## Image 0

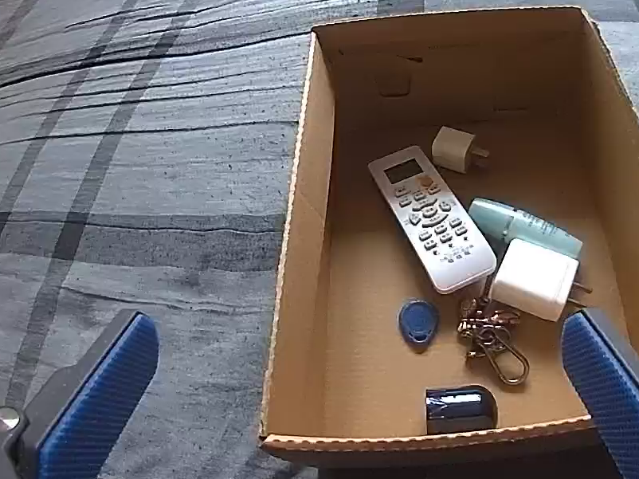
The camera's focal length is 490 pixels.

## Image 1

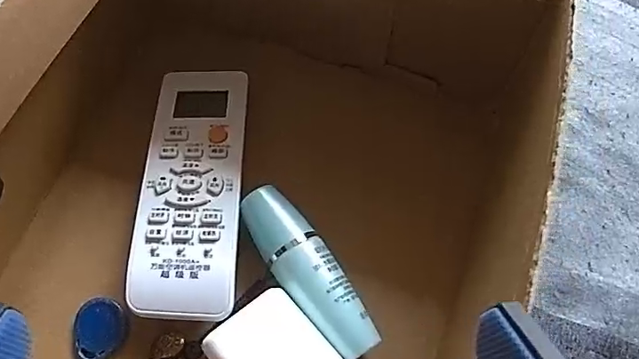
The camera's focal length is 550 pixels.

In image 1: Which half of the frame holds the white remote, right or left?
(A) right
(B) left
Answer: B
